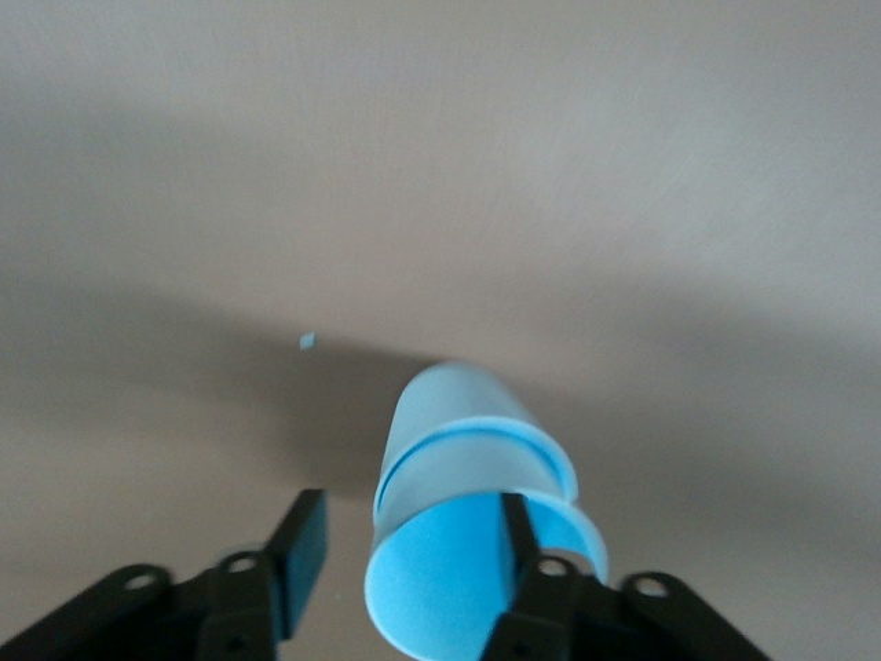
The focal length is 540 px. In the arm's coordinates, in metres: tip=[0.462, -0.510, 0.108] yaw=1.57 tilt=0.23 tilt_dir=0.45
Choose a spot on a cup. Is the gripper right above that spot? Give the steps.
Cup: pixel (453, 415)
Spot straight below the gripper: (402, 423)
Offset right in the picture ≈ 0.019 m
Offset up in the picture ≈ 0.021 m
Picture right, in the arm's axes = (cos(yaw), sin(yaw)) = (cos(1.57), sin(1.57)) = (0.001, 1.000)
Picture up, in the arm's axes = (-sin(yaw), cos(yaw)) = (-1.000, 0.001)
Move = offset right × picture right + offset up × picture up = 0.019 × (0.001, 1.000) + 0.021 × (-1.000, 0.001) = (-0.021, 0.019) m
Target = tip + move = (0.462, -0.510) + (-0.021, 0.019) = (0.441, -0.491) m
Length of the move = √((-0.021)² + 0.019²) = 0.028 m
Lined up (within 0.02 m)? 0.028 ≥ 0.02, so no
